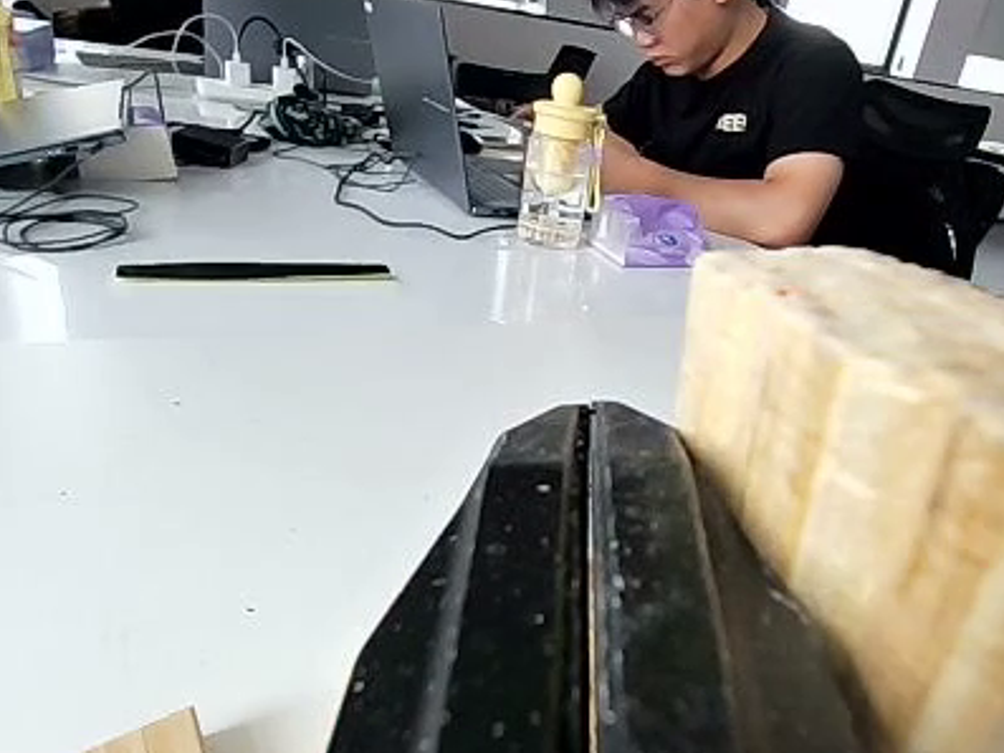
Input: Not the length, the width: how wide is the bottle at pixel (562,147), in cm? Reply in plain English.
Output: The width across the bottle at pixel (562,147) works out to 7.9 cm.
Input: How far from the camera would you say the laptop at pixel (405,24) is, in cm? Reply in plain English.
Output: The depth of the laptop at pixel (405,24) is 94.1 cm.
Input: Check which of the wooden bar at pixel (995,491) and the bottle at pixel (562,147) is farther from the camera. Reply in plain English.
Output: Ranking the wooden bar at pixel (995,491) and the bottle at pixel (562,147) by depth, the farther comes out as the bottle.
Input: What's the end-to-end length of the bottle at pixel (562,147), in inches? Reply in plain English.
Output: End to end, the bottle at pixel (562,147) spans about 7.2 in.
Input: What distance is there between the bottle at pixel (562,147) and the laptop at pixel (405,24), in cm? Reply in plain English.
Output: The laptop at pixel (405,24) lies at a distance from the bottle at pixel (562,147) of about 28.2 cm.
